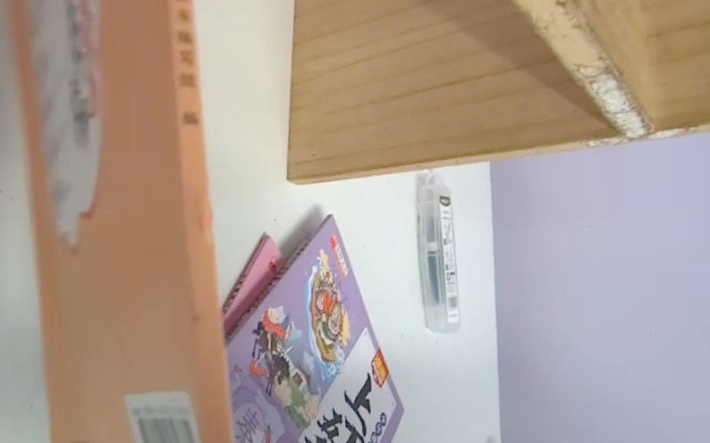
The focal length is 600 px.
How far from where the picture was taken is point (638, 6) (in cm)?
32.4

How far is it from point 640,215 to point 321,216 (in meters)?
0.42

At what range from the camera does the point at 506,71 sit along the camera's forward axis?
0.36 metres

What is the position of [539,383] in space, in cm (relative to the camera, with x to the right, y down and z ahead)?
(19.8, 16.9, 77.4)

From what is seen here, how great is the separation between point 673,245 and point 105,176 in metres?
0.71

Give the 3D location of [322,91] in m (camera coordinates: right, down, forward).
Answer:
(-0.026, -0.087, 0.427)

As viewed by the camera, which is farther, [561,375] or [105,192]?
[561,375]

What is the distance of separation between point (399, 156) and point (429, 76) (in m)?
0.05

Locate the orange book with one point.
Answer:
(112, 165)

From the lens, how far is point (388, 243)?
55.2 cm

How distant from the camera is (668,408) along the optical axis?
72.7cm

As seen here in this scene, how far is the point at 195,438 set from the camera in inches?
3.78

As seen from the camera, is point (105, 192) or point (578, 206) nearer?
point (105, 192)

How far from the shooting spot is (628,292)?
0.74 m

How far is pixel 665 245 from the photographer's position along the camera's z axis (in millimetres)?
727

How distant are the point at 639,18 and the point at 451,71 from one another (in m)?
0.10

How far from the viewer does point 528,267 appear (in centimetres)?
78.2
